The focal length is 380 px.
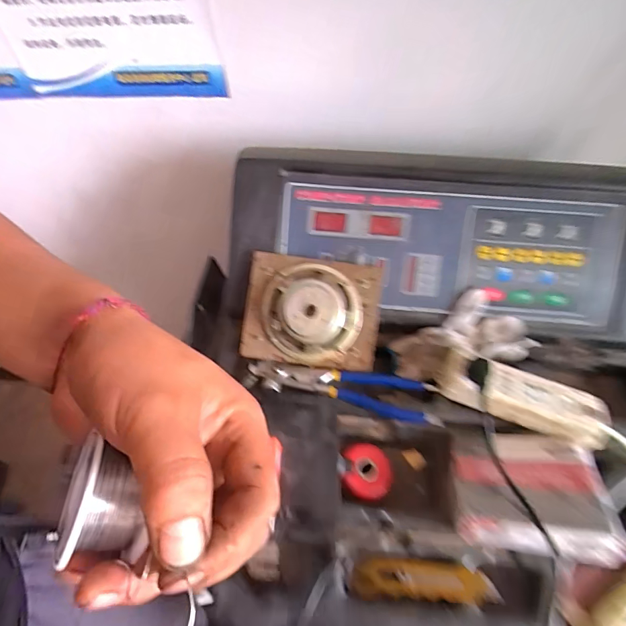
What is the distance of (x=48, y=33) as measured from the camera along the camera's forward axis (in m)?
0.52

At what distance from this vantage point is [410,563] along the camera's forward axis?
415 mm

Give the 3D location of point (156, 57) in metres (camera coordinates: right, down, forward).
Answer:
(-0.216, -0.352, 0.527)

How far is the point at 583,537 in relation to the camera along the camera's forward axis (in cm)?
35.2

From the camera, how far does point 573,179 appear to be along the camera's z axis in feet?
1.60

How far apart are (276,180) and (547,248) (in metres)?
0.36

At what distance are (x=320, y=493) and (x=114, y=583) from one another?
0.24m

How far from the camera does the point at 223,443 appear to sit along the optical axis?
0.17 meters

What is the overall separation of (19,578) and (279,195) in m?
0.46

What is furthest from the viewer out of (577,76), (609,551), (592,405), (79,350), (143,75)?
(143,75)

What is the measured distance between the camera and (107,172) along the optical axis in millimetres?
695

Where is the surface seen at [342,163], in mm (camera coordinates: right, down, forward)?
(37, -190, 488)

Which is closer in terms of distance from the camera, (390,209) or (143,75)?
(390,209)

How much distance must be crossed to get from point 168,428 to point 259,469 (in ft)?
0.14

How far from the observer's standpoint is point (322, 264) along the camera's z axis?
493 millimetres

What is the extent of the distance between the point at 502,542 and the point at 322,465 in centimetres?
19.6

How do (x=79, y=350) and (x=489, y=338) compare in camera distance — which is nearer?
(x=79, y=350)

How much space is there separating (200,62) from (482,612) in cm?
73.8

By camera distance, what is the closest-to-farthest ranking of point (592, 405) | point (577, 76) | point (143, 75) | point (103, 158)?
point (592, 405)
point (577, 76)
point (143, 75)
point (103, 158)

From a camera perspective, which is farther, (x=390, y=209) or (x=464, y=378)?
(x=390, y=209)

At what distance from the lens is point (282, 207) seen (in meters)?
0.50

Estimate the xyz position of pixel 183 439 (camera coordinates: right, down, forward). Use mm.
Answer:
(-48, 47, 143)

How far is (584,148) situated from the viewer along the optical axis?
593 mm
